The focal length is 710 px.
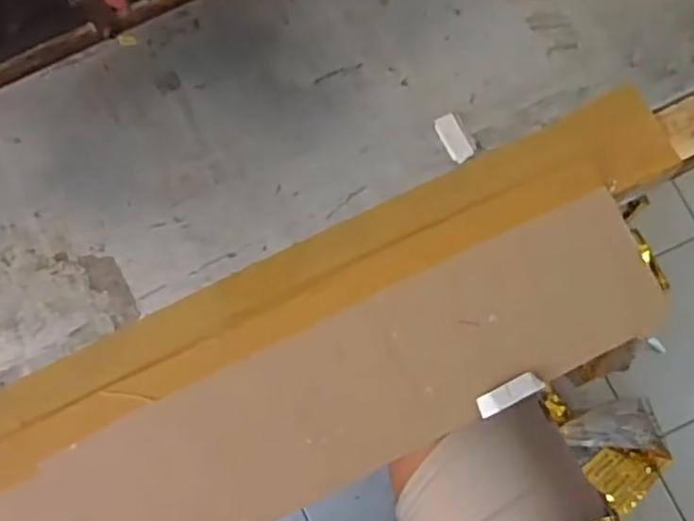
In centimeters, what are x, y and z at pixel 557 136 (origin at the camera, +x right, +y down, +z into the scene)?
(12.5, -7.1, 43.3)

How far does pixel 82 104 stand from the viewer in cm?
45.1

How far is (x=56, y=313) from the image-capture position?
16.05 inches

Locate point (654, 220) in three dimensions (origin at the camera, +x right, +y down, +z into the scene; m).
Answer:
(0.588, -0.069, 1.363)

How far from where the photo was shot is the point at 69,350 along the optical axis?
399 mm

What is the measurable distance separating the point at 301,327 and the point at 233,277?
0.05 m

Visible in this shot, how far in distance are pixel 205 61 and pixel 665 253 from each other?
1.15 meters

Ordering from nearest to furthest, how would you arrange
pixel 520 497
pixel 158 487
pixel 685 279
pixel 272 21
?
pixel 158 487
pixel 272 21
pixel 520 497
pixel 685 279

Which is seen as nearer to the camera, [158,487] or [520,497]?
[158,487]

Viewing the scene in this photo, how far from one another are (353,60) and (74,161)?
0.18 m

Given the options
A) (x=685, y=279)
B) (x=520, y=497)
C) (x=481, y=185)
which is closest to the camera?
(x=481, y=185)

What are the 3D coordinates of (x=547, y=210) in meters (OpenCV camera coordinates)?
(0.117, -0.027, 0.420)

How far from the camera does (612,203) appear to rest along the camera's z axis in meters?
0.42

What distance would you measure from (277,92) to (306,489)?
23.9 cm

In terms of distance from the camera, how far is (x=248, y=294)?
41.0 centimetres

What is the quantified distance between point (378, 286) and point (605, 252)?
13.4cm

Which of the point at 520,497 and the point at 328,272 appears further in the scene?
the point at 520,497

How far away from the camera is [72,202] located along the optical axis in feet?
1.42

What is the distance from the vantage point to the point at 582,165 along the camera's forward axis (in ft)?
1.40

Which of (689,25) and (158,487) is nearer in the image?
(158,487)

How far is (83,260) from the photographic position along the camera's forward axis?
0.42 metres

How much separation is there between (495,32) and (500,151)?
3.20 inches

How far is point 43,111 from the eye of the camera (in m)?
0.45
